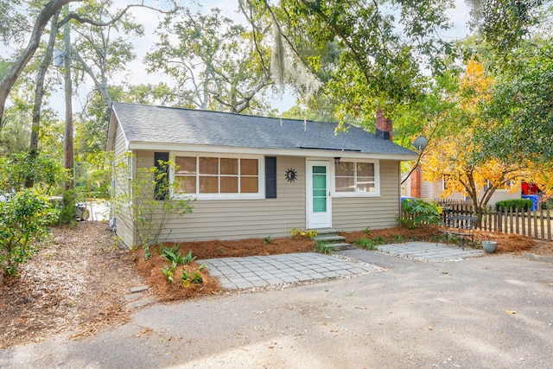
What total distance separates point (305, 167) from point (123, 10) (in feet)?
36.5

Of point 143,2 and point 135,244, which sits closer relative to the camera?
point 135,244

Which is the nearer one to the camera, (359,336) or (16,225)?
(359,336)

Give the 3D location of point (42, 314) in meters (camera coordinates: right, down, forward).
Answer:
(-2.83, 1.57, 3.89)

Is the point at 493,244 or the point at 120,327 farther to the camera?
the point at 493,244

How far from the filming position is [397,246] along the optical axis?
8328mm

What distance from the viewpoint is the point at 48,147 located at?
15852 millimetres

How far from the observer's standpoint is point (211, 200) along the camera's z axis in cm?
769

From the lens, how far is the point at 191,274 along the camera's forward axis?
4918 mm

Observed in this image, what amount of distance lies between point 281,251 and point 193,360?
4807 mm

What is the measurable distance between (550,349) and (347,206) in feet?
21.1

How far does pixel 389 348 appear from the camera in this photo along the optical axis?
301cm

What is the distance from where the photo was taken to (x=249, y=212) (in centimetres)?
808

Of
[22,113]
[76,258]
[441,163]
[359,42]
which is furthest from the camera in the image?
[22,113]

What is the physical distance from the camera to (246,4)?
7.14 m

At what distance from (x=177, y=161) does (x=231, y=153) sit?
1.25m

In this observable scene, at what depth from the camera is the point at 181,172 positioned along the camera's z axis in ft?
24.5

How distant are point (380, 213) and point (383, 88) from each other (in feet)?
16.0

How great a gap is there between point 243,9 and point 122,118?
3.72 m

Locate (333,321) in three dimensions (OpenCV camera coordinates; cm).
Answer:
(65, 156, 365)

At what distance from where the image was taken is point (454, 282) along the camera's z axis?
523cm

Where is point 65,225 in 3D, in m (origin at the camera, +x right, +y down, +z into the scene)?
(-7.48, 1.44, 11.38)

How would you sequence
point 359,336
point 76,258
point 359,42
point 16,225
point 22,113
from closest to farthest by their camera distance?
point 359,336 < point 16,225 < point 359,42 < point 76,258 < point 22,113
